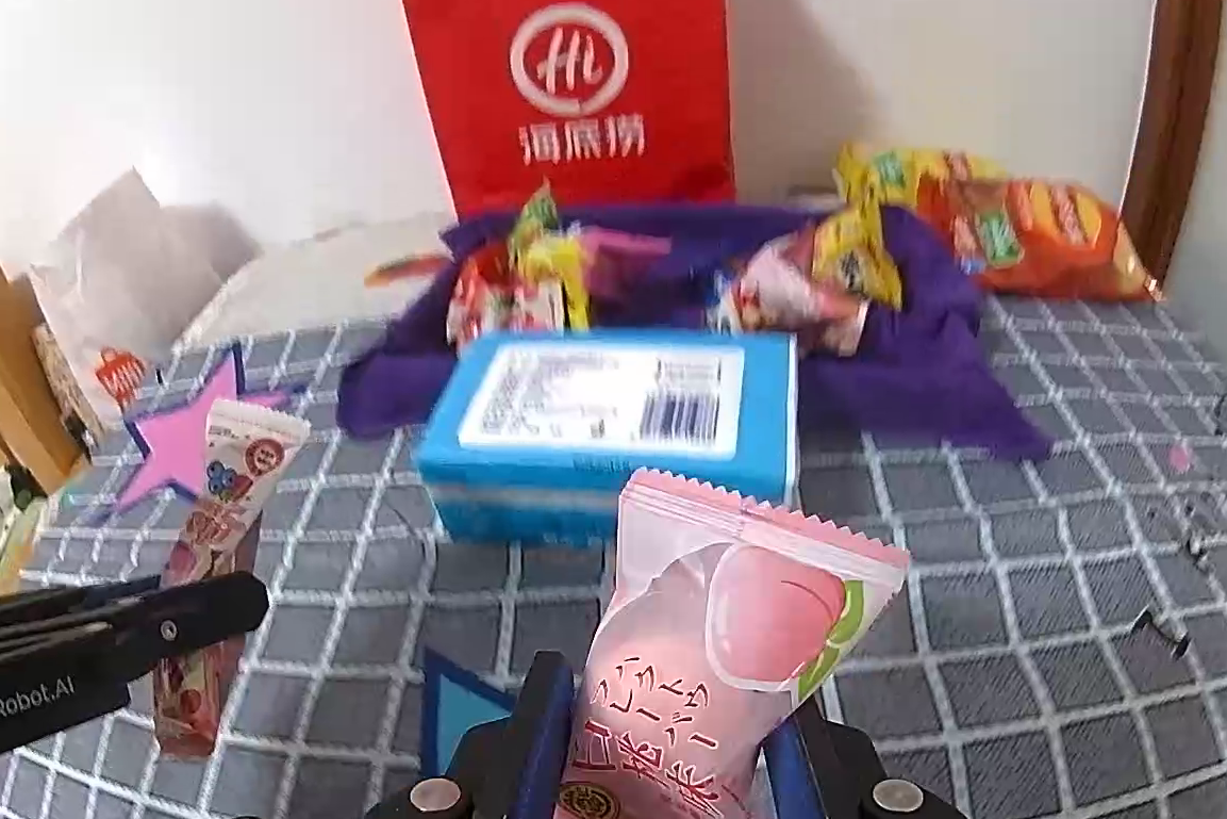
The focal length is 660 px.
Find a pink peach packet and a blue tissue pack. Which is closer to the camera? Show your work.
Pink peach packet: pixel (739, 604), depth ~ 10.4 cm
Blue tissue pack: pixel (532, 445), depth ~ 25.6 cm
Comparison: 10.4 < 25.6
Closer: pink peach packet
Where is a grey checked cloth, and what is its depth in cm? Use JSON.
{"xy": [1005, 685], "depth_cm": 22.7}
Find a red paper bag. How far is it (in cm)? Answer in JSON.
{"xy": [574, 61], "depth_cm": 38.1}
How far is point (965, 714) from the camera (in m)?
0.221
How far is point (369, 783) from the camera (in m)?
0.214
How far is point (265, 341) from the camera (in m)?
0.436
